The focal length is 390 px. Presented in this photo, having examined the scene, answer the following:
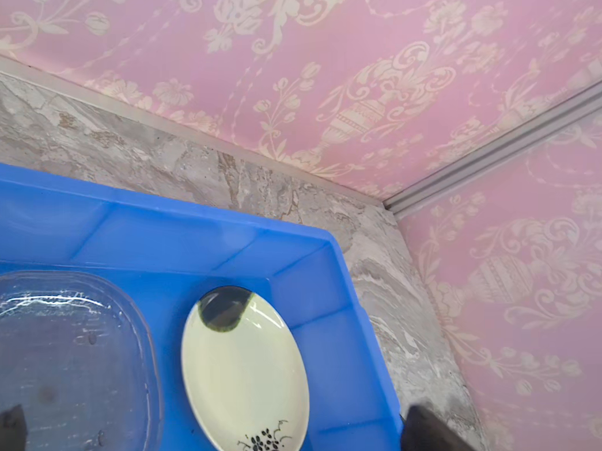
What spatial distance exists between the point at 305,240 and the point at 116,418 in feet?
0.726

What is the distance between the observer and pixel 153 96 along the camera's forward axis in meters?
0.440

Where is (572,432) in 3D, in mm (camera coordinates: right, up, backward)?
(405, -299, -728)

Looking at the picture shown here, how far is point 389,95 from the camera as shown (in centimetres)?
59.4

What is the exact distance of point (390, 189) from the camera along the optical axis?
88.0cm

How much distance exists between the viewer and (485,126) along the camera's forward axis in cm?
76.0

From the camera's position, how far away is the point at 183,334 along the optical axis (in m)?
0.314

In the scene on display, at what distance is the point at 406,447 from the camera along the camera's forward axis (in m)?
0.104

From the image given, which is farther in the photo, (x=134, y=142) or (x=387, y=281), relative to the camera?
(x=387, y=281)

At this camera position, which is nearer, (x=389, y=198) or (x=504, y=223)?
(x=504, y=223)

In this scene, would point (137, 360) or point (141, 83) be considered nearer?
point (137, 360)

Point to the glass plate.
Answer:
[36, 382]

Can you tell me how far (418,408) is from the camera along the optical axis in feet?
0.329

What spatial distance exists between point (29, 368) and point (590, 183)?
2.763ft

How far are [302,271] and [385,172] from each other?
42.8 cm

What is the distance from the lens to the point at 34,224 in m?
0.217

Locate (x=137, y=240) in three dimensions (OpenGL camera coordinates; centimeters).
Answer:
(-12.6, -1.1, -28.0)

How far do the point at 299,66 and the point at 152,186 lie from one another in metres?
0.231
